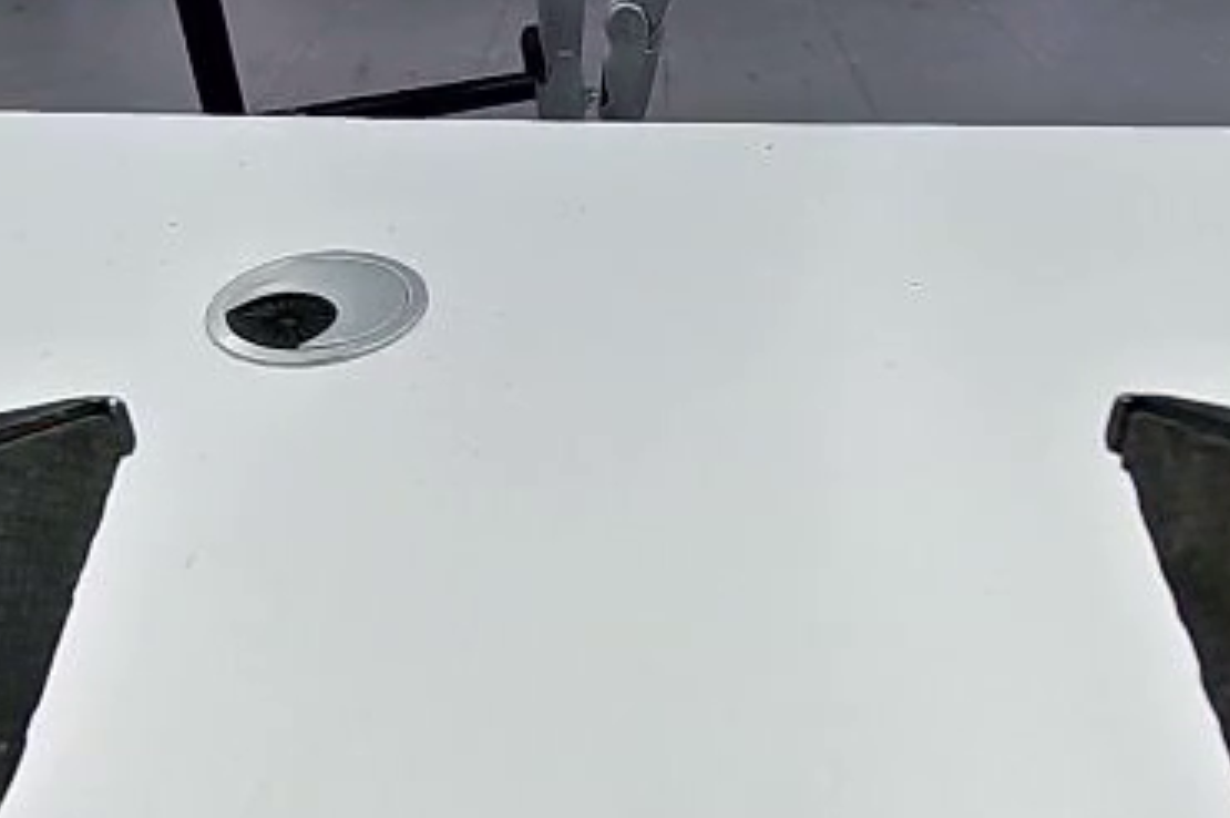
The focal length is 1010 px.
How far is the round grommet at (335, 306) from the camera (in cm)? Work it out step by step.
Actual size ~ 6.1 cm
Edge pixels: (206, 318), (428, 298)
Size in the image = sqrt((428 - 206)**2 + (318 - 298)**2) = 223 px
Distance from the camera = focal length * actual size / size in the image = 1010 * 6.1 / 223 = 27.6 cm
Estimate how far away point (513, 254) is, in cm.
30.7
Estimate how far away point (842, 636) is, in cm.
19.2
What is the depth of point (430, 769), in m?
0.169
